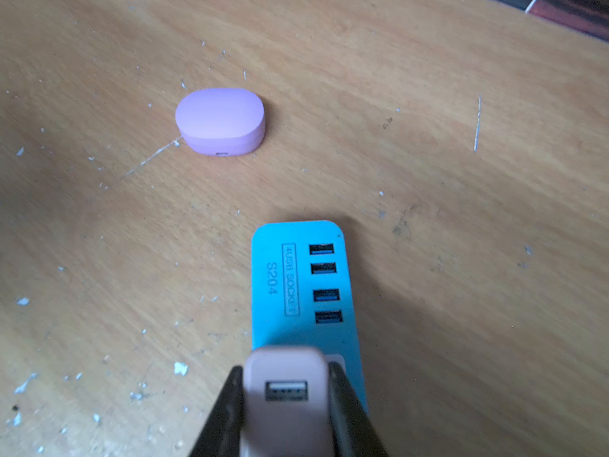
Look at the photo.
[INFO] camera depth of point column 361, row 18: 267mm
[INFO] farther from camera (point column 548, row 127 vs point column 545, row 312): Point column 548, row 127
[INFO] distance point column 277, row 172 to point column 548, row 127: 210mm
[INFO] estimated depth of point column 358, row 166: 202mm
